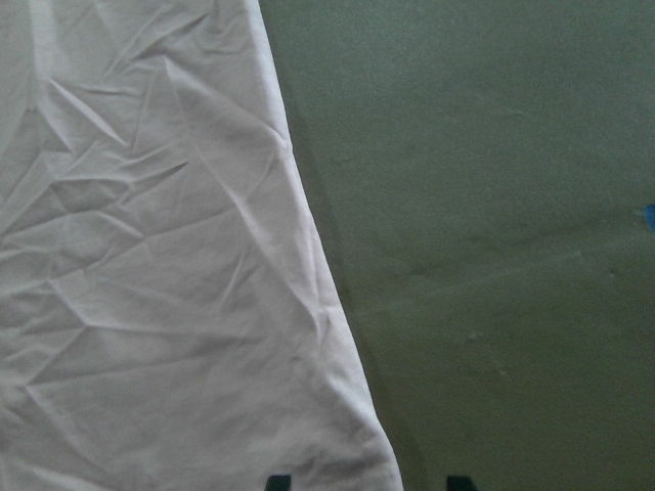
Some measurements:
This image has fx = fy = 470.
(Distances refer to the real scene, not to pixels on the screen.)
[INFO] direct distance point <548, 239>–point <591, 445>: 7.1 cm
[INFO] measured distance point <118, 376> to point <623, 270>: 19.2 cm
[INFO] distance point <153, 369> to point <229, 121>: 10.6 cm
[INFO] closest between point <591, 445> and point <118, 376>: point <591, 445>
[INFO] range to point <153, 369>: 18.0 cm
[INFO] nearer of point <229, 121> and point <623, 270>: point <623, 270>
